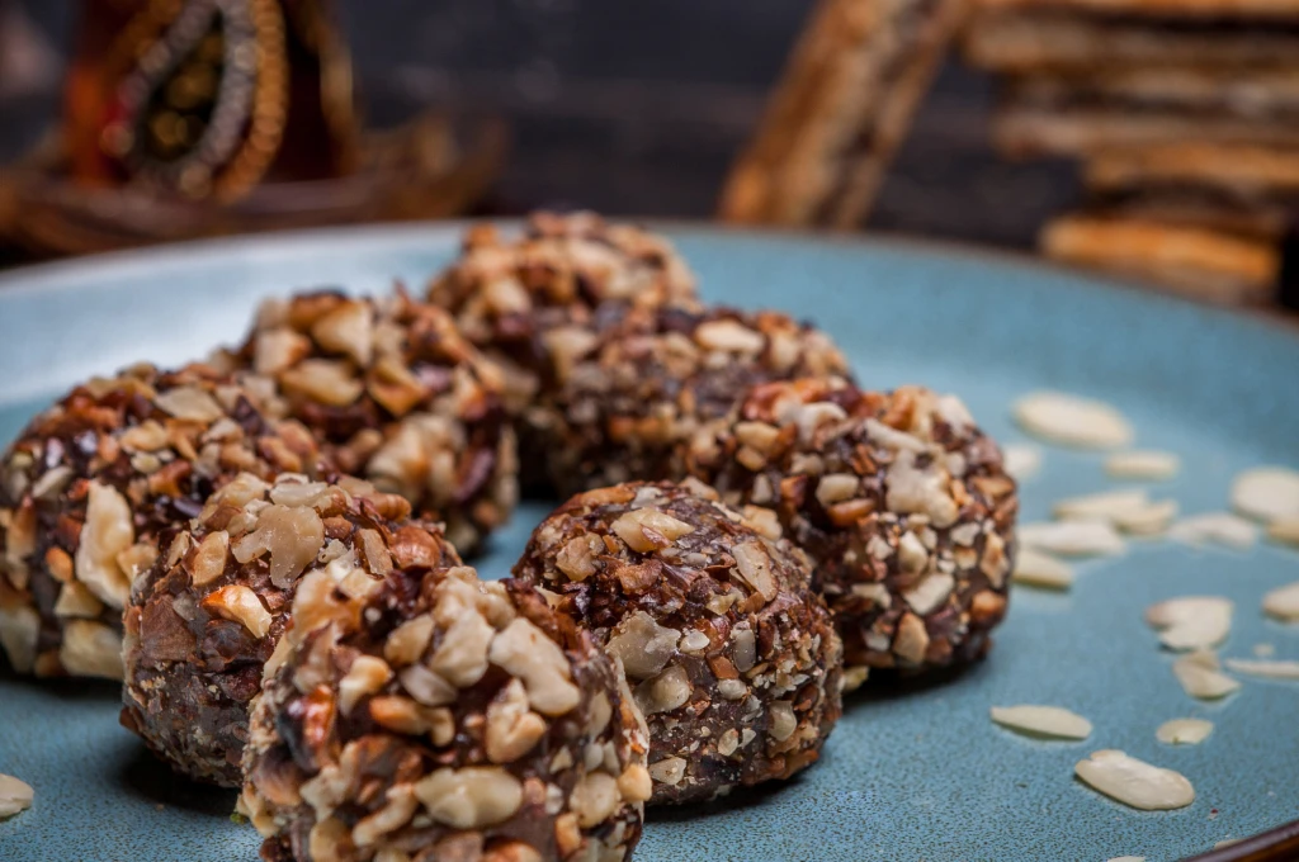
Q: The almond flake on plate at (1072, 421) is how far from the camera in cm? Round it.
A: About 35 centimetres
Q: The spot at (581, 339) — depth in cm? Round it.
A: About 31 centimetres
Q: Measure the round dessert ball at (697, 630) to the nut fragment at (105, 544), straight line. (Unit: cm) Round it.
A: About 7 centimetres
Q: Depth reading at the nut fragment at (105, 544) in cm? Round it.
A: About 26 centimetres
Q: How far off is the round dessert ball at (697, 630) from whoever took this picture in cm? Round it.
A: About 24 centimetres
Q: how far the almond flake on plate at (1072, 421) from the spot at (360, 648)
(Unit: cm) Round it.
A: About 16 centimetres
